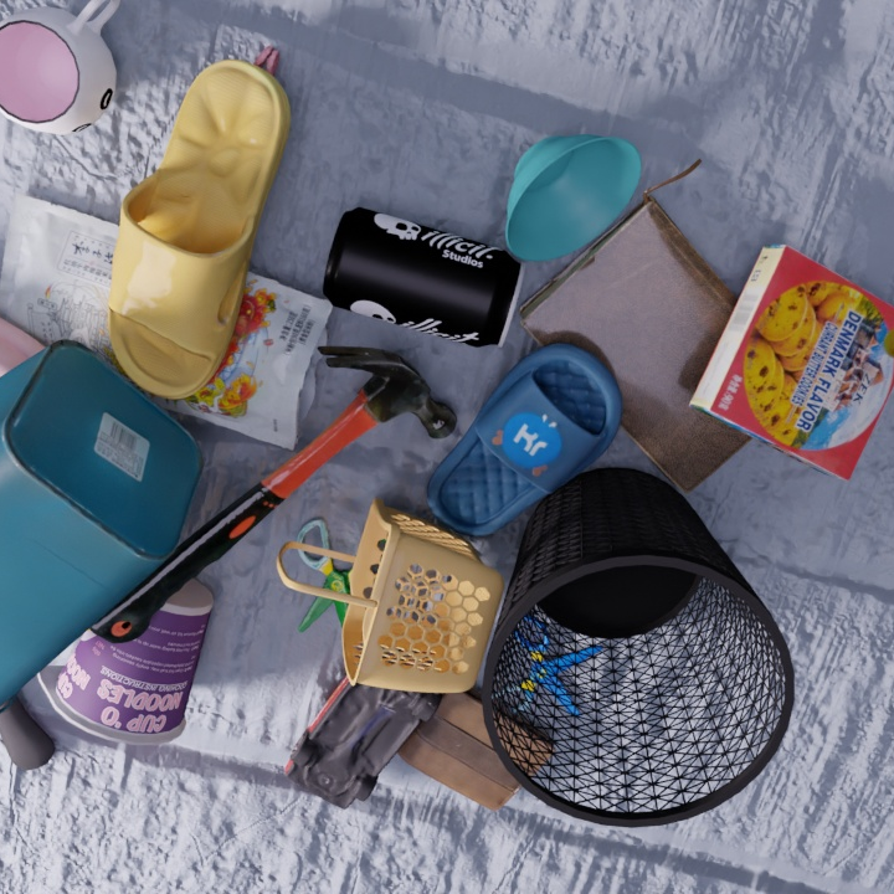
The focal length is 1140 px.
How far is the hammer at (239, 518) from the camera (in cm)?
92.3
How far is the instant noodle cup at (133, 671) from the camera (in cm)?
99.7
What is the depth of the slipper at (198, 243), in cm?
85.4
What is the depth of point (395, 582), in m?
0.854
